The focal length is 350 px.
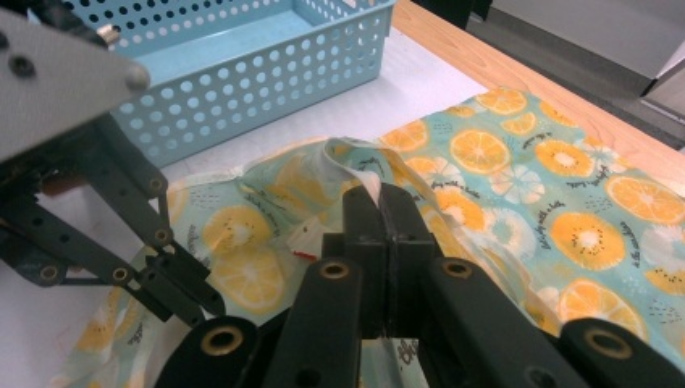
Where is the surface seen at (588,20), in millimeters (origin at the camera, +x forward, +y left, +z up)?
(1360, -970, 682)

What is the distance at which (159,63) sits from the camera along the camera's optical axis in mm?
402

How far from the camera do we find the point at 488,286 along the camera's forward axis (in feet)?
0.221

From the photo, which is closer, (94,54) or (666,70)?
(94,54)

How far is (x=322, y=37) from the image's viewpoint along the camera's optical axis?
30.0 cm

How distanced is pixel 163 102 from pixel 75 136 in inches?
5.68

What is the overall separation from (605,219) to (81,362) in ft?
1.192

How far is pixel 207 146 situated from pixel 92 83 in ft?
0.756

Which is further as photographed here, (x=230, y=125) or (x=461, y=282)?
(x=230, y=125)

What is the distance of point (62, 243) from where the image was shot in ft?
0.430

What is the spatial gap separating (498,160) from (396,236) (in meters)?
0.251

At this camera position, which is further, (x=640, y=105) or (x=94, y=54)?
(x=640, y=105)

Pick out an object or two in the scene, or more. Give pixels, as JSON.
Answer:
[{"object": "bag", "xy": [340, 162]}]

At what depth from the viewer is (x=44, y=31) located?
0.085 m

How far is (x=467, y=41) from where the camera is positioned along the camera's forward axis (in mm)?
464

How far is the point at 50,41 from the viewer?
0.283 feet

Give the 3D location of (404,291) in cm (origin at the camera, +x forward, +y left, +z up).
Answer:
(8.0, -1.5, -2.2)

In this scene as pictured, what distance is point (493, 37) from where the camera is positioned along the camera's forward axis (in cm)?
160.6
